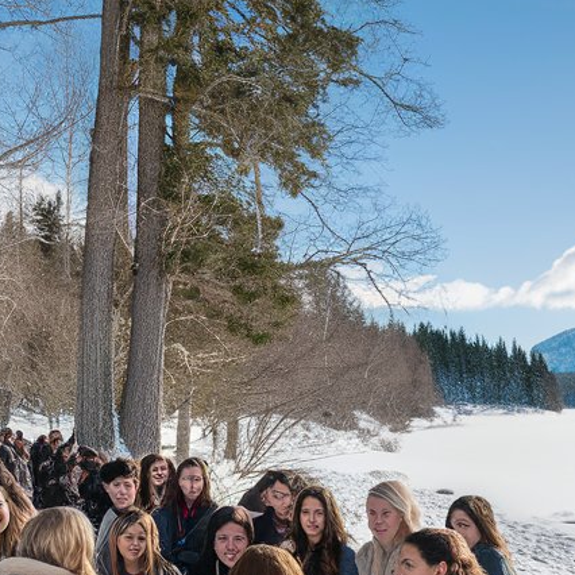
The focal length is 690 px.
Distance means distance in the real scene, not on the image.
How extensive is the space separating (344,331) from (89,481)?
7.84 m

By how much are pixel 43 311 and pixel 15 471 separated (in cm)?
1251

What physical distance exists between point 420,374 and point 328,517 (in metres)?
49.1

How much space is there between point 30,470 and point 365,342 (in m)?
8.74

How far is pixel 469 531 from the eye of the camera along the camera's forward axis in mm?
3564

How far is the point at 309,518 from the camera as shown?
3.88 metres

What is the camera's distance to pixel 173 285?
37.7 feet

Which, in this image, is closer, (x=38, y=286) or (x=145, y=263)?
(x=145, y=263)

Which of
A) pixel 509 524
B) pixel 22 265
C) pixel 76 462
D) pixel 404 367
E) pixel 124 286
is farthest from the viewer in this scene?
pixel 404 367

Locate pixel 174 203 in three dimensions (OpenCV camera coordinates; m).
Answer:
(-1.54, -1.07, 9.98)

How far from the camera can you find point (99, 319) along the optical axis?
9.49m

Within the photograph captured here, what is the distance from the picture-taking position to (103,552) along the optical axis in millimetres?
3909

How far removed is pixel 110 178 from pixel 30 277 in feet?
35.1

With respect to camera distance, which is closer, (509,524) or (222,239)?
(222,239)

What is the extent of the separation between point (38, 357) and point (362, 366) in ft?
39.8

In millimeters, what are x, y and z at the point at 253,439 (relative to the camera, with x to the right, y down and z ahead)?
(-670, 3055, 13347)

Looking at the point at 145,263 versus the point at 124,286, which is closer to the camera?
the point at 145,263

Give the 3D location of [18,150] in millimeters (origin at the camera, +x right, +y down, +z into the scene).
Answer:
(-3729, -1796, 10241)

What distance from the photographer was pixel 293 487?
4531 millimetres

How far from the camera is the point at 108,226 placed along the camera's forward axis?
9.50 meters

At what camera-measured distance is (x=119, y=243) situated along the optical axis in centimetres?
1126

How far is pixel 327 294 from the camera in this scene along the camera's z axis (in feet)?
36.2

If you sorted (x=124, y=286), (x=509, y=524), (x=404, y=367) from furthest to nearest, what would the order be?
(x=404, y=367), (x=509, y=524), (x=124, y=286)
